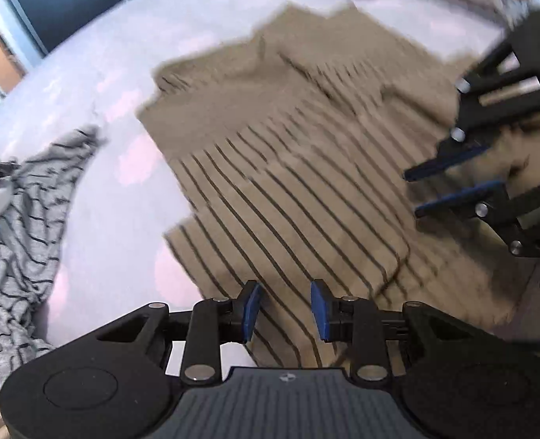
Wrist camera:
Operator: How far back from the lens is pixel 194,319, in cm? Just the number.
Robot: 8.9
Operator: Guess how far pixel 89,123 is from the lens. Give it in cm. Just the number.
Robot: 37.6
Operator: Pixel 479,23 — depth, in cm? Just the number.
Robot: 31.8
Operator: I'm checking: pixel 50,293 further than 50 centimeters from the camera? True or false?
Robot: False.
